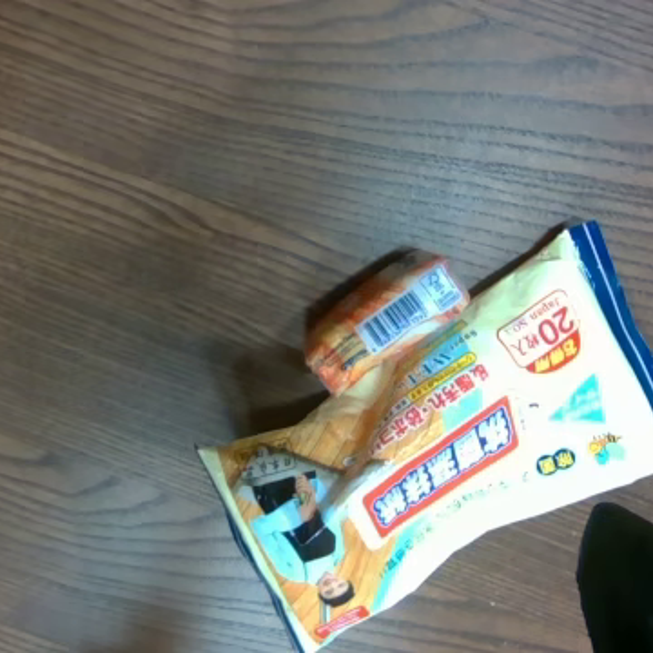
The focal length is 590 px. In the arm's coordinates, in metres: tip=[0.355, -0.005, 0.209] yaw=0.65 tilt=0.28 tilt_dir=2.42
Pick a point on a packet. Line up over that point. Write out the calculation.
Packet: pixel (508, 418)
Going straight down, the gripper lands at: (283, 318)
Gap right in the picture: about 0.109 m
Gap up in the picture: about -0.042 m
Picture right, in the arm's axes = (cos(yaw), sin(yaw)) = (cos(0.65), sin(0.65)) = (0.796, 0.605)
Picture up, in the arm's axes = (-sin(yaw), cos(yaw)) = (-0.605, 0.796)
Move = gap right * picture right + gap up * picture up = 0.109 * (0.796, 0.605) + (-0.042) * (-0.605, 0.796) = (0.112, 0.033) m
Target = tip + move = (0.355, -0.005) + (0.112, 0.033) = (0.467, 0.028) m
Distance to move = sqrt(0.112^2 + 0.033^2) = 0.117 m
Lined up already (within 0.02 m)? 0.117 >= 0.02, so no
